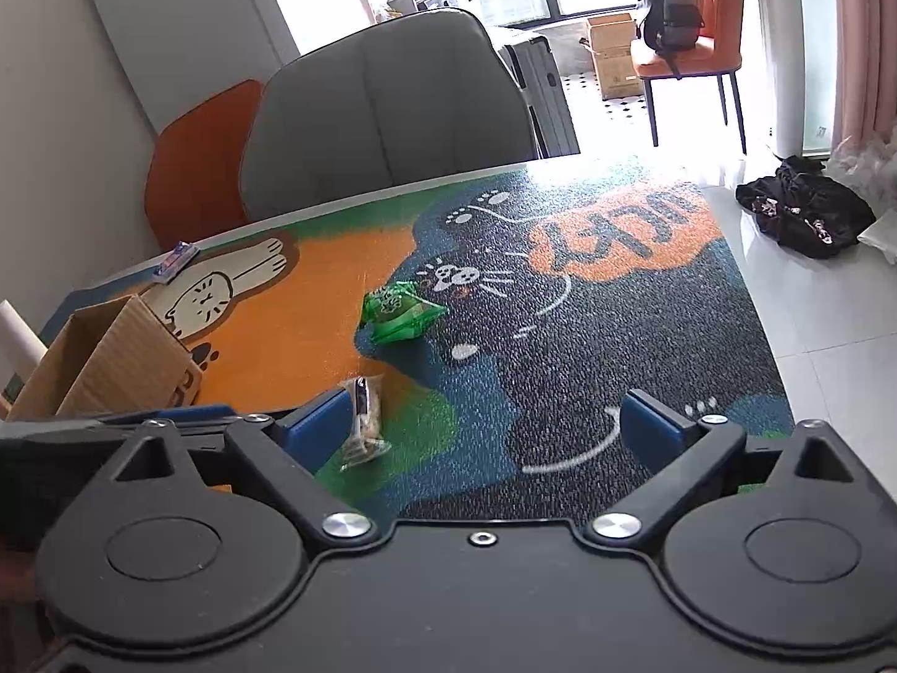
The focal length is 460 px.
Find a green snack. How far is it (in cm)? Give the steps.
Position in the image: (396, 311)
Edges: (389, 284), (413, 338)
Apparent size = sqrt((413 - 389)^2 + (338 - 284)^2) = 59 px
Actual size ≈ 3.9 cm
Distance = focal length * actual size / apparent size = 460 * 3.9 / 59 = 30.4 cm
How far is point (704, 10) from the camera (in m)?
1.376
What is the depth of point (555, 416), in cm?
23.3
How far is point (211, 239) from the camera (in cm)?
57.3
